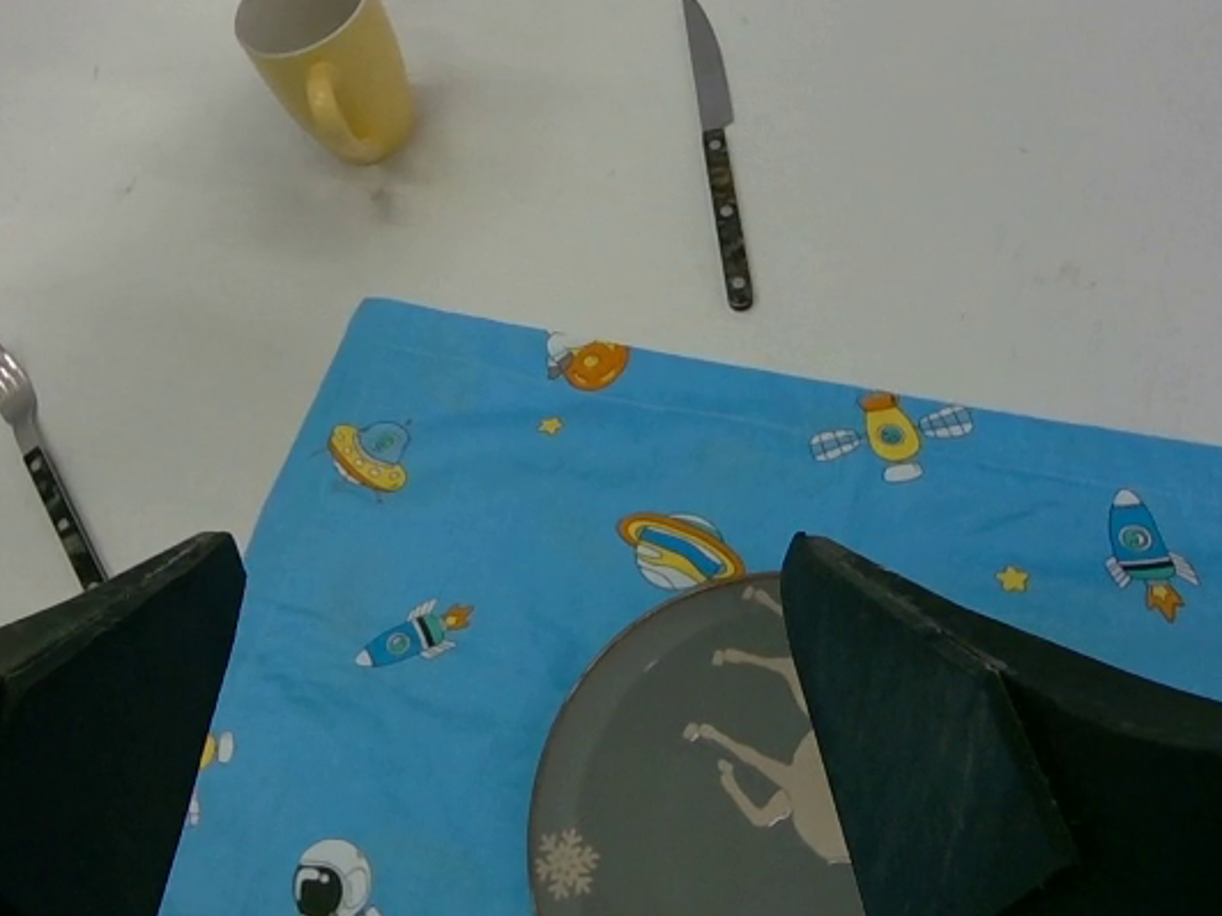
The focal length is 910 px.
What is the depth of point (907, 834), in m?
0.100
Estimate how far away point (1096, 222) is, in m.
0.428
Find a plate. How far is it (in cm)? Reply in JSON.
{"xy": [684, 829], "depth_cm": 35.5}
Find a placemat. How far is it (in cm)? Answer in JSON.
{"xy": [495, 493], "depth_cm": 44.5}
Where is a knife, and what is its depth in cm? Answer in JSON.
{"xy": [714, 104], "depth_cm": 51.3}
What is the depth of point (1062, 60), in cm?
47.1
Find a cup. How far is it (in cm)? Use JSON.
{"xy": [316, 33], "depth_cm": 51.4}
